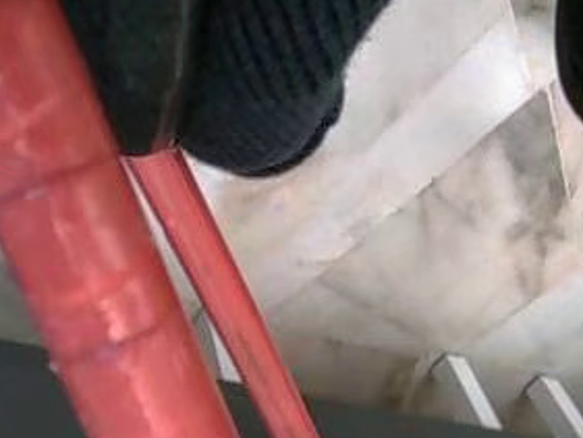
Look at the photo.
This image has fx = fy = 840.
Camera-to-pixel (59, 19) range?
Depth: 2.5 inches.

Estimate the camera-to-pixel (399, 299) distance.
I'd estimate 41.0 inches.

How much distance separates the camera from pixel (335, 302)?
Looks like 40.0 inches.

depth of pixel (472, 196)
Depth: 39.4 inches.

